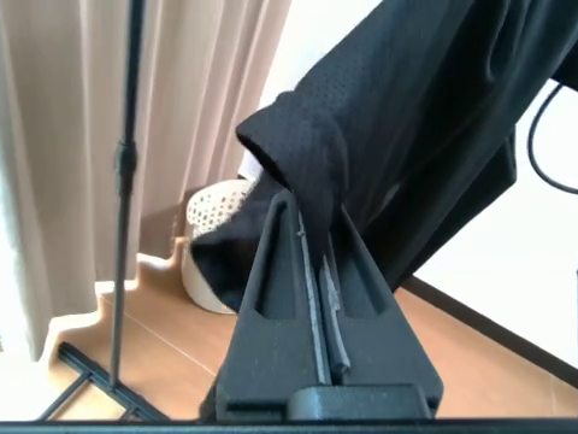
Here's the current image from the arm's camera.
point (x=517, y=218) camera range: 54.7in
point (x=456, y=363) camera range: 58.6in
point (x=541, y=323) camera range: 60.1in
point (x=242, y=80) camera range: 52.2in
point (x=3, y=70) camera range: 20.2in
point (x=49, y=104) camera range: 26.9in
